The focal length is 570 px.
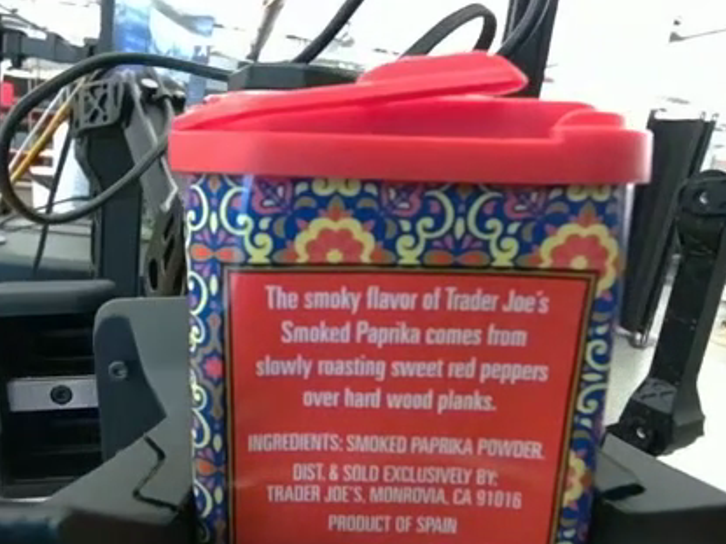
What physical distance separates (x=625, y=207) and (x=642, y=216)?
4464 mm

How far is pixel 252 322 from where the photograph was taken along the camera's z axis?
5.4 cm

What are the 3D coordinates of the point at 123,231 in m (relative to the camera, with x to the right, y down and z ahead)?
(-0.210, -0.035, 0.477)

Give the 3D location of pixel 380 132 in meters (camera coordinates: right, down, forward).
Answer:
(0.001, -0.013, 0.054)

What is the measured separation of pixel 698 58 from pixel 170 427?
5612 mm

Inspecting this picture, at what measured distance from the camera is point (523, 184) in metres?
0.053

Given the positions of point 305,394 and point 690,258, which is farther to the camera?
point 690,258

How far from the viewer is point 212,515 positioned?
57mm

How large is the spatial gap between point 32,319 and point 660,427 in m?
0.682

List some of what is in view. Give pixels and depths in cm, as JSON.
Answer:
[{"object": "tin", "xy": [403, 371], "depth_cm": 5.5}]

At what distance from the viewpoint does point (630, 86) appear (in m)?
4.085

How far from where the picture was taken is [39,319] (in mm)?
144

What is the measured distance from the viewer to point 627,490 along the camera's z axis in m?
0.064

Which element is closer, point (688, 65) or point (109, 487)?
point (109, 487)

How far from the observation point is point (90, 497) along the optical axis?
5.6 centimetres

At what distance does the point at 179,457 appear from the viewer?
0.067 meters

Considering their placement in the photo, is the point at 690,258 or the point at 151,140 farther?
the point at 690,258

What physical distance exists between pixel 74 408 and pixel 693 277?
62.0cm
